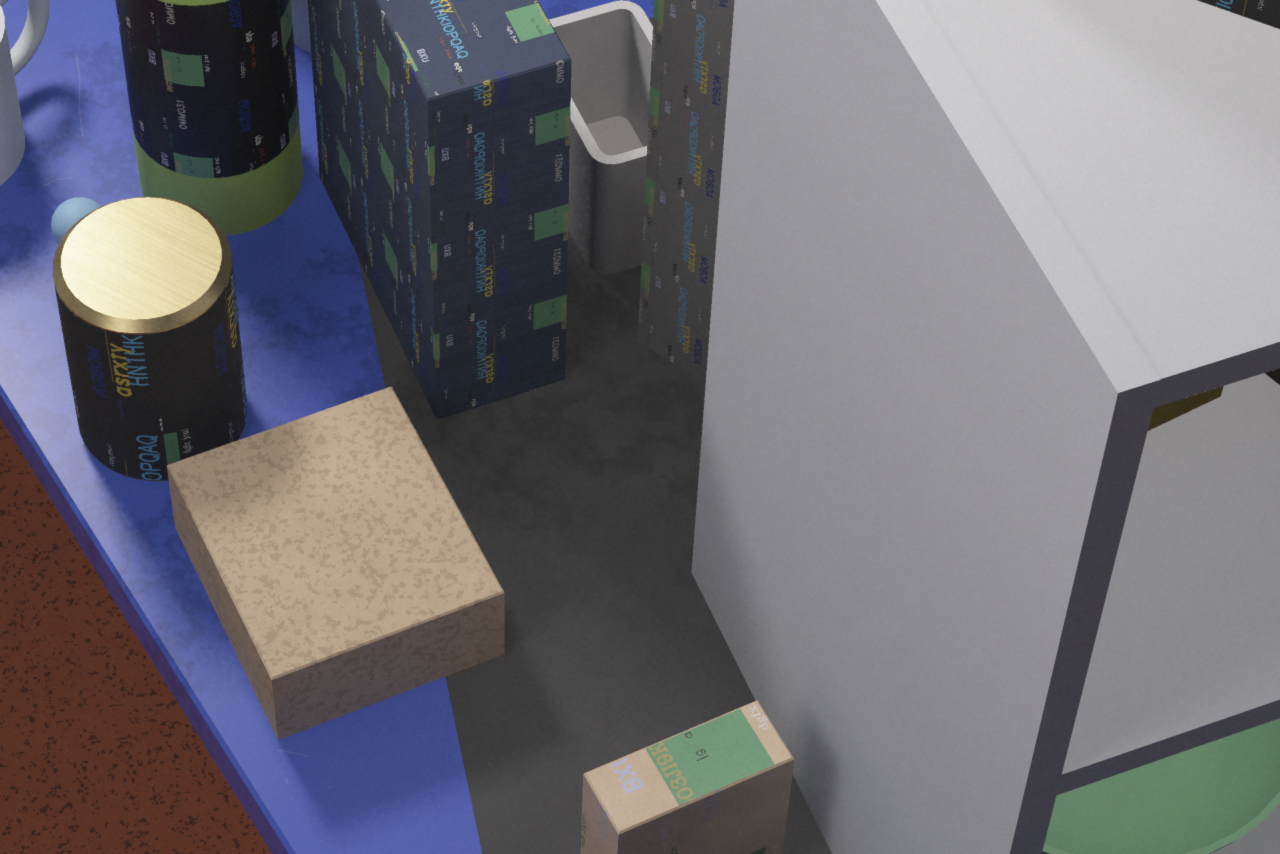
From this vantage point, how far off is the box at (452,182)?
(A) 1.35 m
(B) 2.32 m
(A) 1.35 m
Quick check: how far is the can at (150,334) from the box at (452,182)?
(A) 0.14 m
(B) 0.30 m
(A) 0.14 m
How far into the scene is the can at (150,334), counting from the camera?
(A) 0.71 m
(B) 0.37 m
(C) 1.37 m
(C) 1.37 m
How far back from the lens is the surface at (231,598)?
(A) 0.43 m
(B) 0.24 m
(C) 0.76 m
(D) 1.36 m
(D) 1.36 m
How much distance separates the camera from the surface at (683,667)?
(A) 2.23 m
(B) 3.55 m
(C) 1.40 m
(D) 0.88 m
(C) 1.40 m
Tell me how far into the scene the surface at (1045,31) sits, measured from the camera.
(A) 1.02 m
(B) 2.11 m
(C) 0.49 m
(A) 1.02 m
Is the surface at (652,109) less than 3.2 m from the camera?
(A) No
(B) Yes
(B) Yes
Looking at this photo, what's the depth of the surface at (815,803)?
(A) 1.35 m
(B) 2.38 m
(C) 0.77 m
(A) 1.35 m
